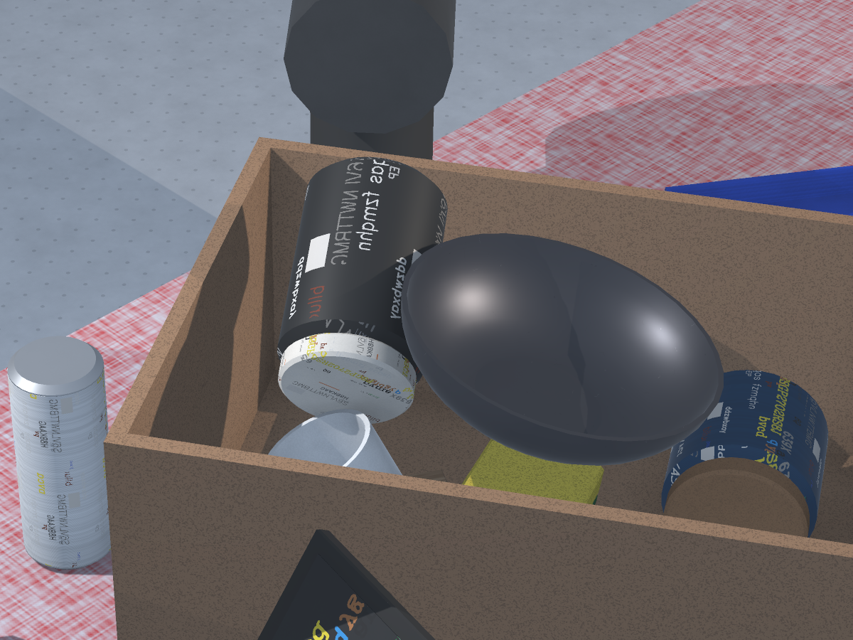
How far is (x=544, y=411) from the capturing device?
1.39 meters

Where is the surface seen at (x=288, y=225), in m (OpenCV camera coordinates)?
(-0.084, -0.057, 1.562)

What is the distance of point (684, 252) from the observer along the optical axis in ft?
4.96

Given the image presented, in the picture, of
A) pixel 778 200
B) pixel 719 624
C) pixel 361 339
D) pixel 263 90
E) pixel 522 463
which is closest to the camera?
pixel 719 624

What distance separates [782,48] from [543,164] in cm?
25.7

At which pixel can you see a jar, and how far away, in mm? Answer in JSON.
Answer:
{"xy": [752, 459], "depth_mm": 1434}

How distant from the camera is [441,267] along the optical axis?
4.647 ft

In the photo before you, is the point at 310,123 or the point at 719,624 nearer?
the point at 719,624

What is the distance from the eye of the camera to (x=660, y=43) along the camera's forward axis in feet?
6.50

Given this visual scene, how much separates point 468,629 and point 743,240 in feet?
1.03

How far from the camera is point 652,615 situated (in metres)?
1.29

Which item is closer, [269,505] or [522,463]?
[269,505]

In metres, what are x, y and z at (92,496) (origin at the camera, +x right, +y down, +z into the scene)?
(-0.188, 0.099, 1.450)

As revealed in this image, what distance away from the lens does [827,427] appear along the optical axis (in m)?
1.56

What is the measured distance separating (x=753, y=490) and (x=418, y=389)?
0.27 meters

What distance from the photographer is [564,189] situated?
150.4cm

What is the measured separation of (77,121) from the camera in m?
3.42

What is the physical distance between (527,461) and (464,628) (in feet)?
0.57
